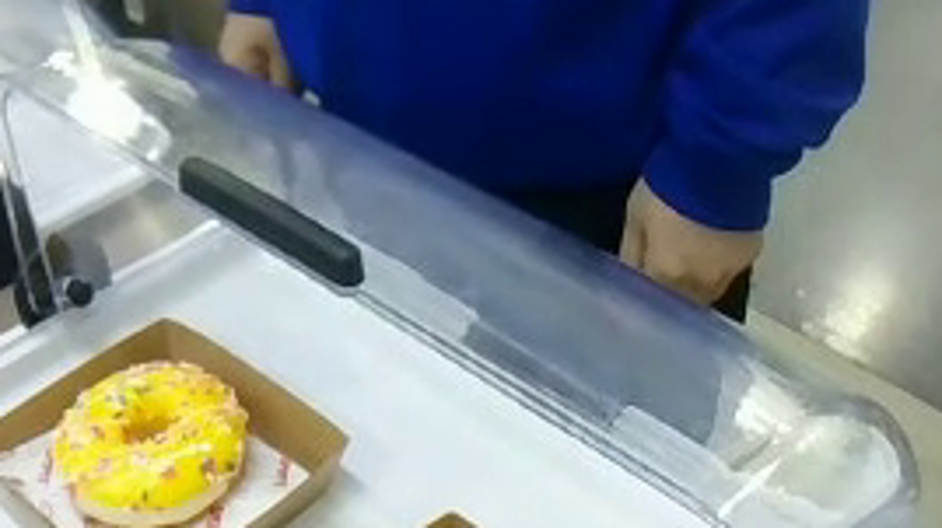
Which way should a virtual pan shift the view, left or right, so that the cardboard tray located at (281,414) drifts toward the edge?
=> right
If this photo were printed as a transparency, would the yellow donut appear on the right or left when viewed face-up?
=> left
